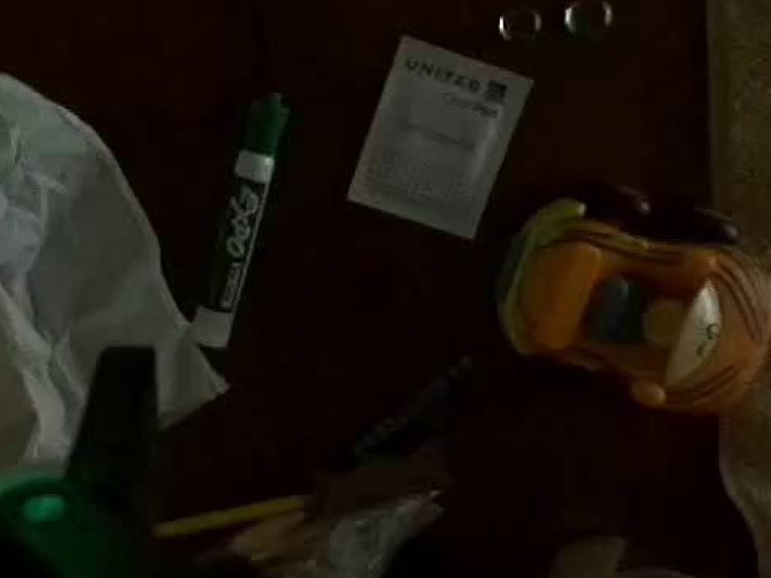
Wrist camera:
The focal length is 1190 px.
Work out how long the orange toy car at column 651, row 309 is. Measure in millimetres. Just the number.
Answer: 116
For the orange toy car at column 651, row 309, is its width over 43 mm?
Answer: yes
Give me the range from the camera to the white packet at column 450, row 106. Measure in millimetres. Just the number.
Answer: 550
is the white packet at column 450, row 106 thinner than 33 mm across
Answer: no
